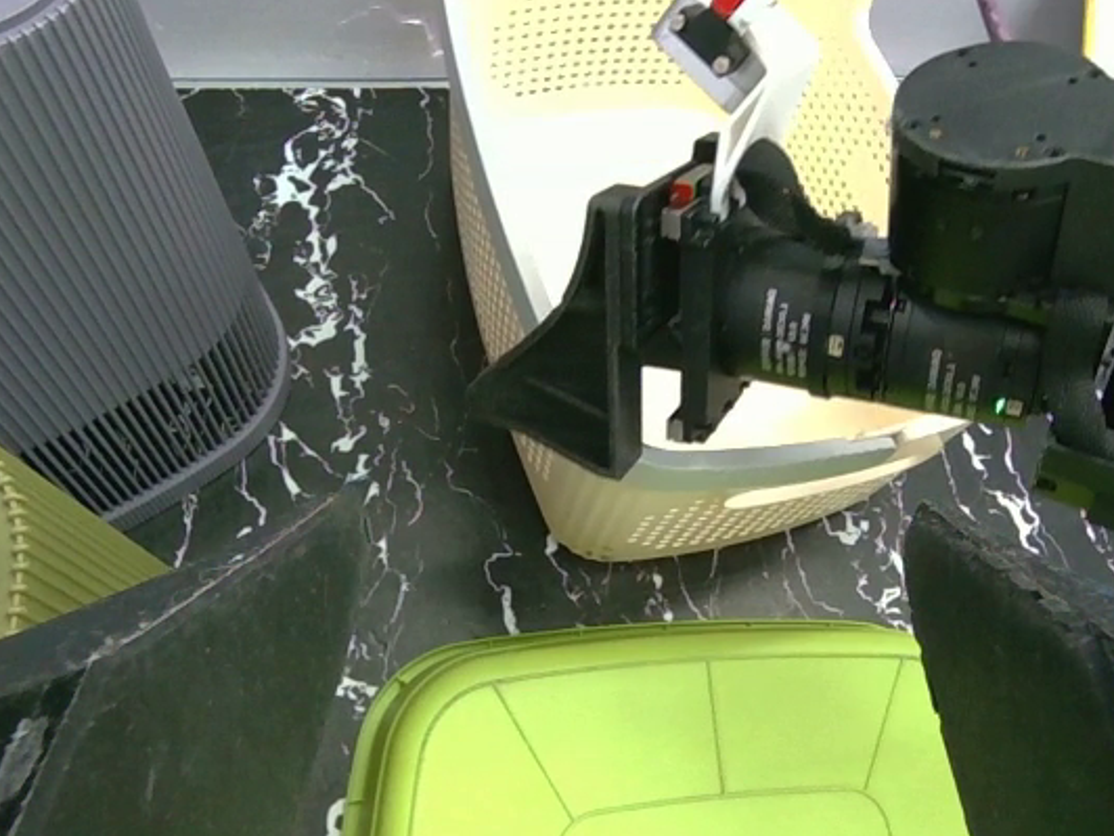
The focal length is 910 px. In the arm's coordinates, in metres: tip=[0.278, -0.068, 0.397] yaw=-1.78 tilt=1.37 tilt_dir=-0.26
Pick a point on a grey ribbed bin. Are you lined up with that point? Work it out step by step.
Grey ribbed bin: pixel (15, 275)
Going straight down, the gripper lands at: (485, 746)
Gap right in the image ~ -0.194 m
Gap up in the image ~ 0.140 m
Image right, in the arm's axes = (cos(yaw), sin(yaw)) = (cos(-1.78), sin(-1.78)) = (-0.208, -0.978)
Image up, in the arm's axes = (-sin(yaw), cos(yaw)) = (0.978, -0.208)
Move = gap right * image right + gap up * image up = -0.194 * (-0.208, -0.978) + 0.140 * (0.978, -0.208) = (0.177, 0.161) m
Goal = tip + move = (0.278, -0.068) + (0.177, 0.161) = (0.455, 0.093) m
Length of the move = sqrt(0.177**2 + 0.161**2) = 0.239 m
Lined up (within 0.02 m)? 0.239 >= 0.02, so no
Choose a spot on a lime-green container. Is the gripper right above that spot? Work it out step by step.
Lime-green container: pixel (700, 757)
Going straight down, the gripper lands at: (485, 746)
Gap right in the image ~ 0.102 m
Gap up in the image ~ -0.002 m
Image right, in the arm's axes = (cos(yaw), sin(yaw)) = (cos(-1.78), sin(-1.78)) = (-0.208, -0.978)
Image up, in the arm's axes = (-sin(yaw), cos(yaw)) = (0.978, -0.208)
Move = gap right * image right + gap up * image up = 0.102 * (-0.208, -0.978) + (-0.002) * (0.978, -0.208) = (-0.023, -0.099) m
Goal = tip + move = (0.278, -0.068) + (-0.023, -0.099) = (0.255, -0.167) m
Length of the move = sqrt((-0.023)**2 + (-0.099)**2) = 0.102 m
Lined up (within 0.02 m)? 0.102 >= 0.02, so no
